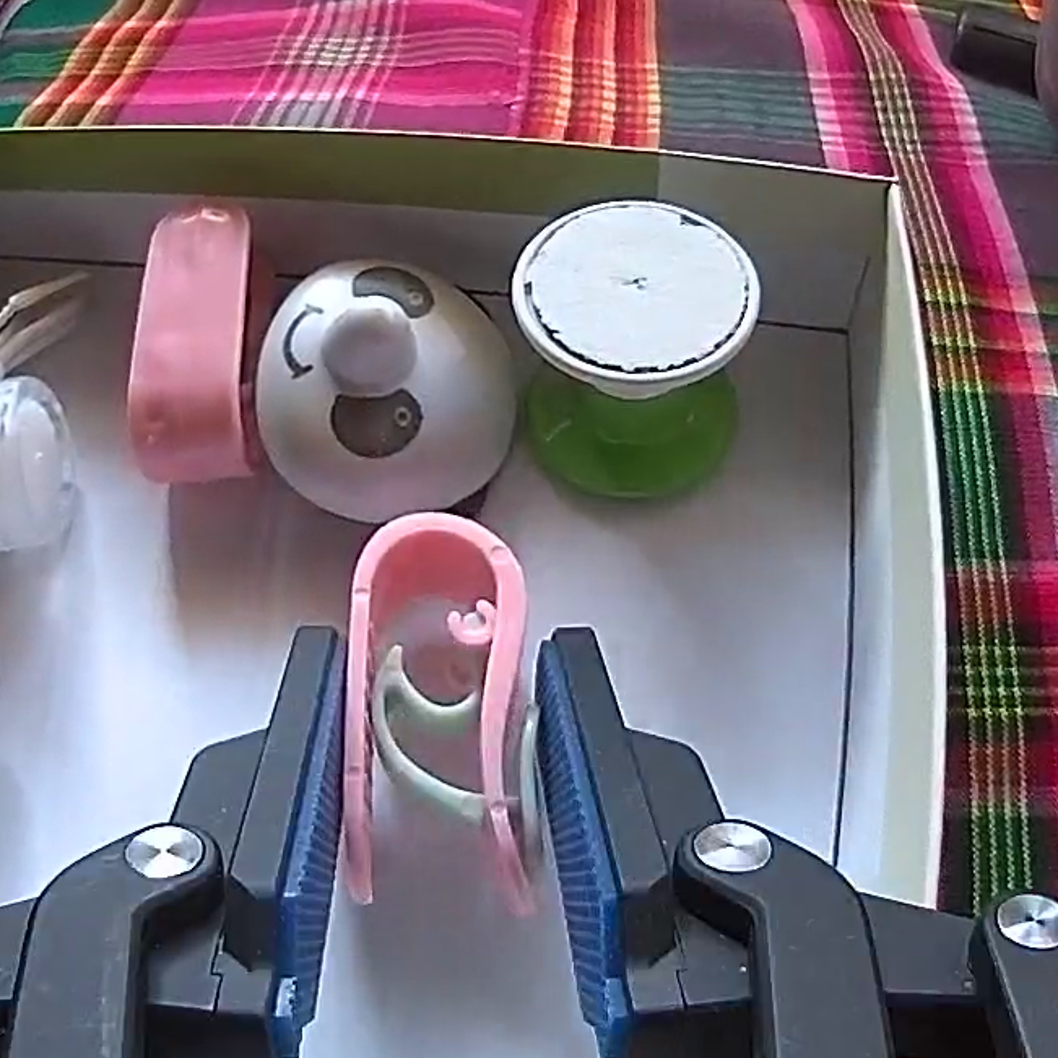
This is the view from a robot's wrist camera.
Suppose a robot must pull the pink curled clip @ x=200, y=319, not push it, so it ends up further off-centre in the image. Which side of the pink curled clip should the gripper hold, left or right?
Options: right | left
left
For someone facing the lens head-on, which arm, left or right, would have to reach across their body to touch the pink curled clip?
Options: left | right
left
